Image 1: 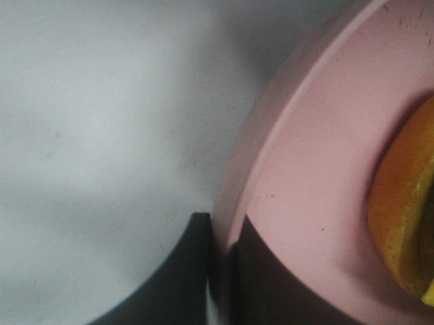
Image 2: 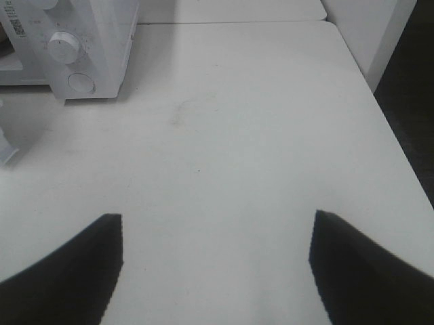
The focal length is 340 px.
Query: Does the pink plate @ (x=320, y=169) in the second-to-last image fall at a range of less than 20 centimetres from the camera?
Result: yep
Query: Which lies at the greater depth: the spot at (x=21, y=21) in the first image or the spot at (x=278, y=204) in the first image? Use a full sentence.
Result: Of the spot at (x=21, y=21) in the first image and the spot at (x=278, y=204) in the first image, the more distant from the viewpoint is the spot at (x=21, y=21) in the first image.
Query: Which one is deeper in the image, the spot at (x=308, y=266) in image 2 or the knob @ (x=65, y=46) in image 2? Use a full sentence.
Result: Of the knob @ (x=65, y=46) in image 2 and the spot at (x=308, y=266) in image 2, the one with the larger depth is the knob @ (x=65, y=46) in image 2.
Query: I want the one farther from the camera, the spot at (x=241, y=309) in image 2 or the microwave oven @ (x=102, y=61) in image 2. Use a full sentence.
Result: Of the spot at (x=241, y=309) in image 2 and the microwave oven @ (x=102, y=61) in image 2, the one with the larger depth is the microwave oven @ (x=102, y=61) in image 2.
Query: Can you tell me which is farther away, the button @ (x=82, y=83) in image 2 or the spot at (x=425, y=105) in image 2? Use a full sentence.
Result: Of the button @ (x=82, y=83) in image 2 and the spot at (x=425, y=105) in image 2, the more remote from the camera is the spot at (x=425, y=105) in image 2.
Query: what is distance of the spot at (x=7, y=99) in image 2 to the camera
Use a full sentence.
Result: Measured from the camera, the spot at (x=7, y=99) in image 2 is 53.3 centimetres away.
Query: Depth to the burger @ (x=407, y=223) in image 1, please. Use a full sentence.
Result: From where the picture was taken, the burger @ (x=407, y=223) in image 1 is about 12.7 centimetres away.
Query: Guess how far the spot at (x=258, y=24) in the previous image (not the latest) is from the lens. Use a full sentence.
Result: The spot at (x=258, y=24) in the previous image (not the latest) lies at roughly 21.4 centimetres from the camera.
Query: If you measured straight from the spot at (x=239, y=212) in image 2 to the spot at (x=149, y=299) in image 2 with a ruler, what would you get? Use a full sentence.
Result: As the crow flies, the spot at (x=239, y=212) in image 2 to the spot at (x=149, y=299) in image 2 is 13.6 centimetres.
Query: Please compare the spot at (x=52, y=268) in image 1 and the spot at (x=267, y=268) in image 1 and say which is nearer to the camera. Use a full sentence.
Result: Between the spot at (x=52, y=268) in image 1 and the spot at (x=267, y=268) in image 1, the one more in the foreground is the spot at (x=267, y=268) in image 1.
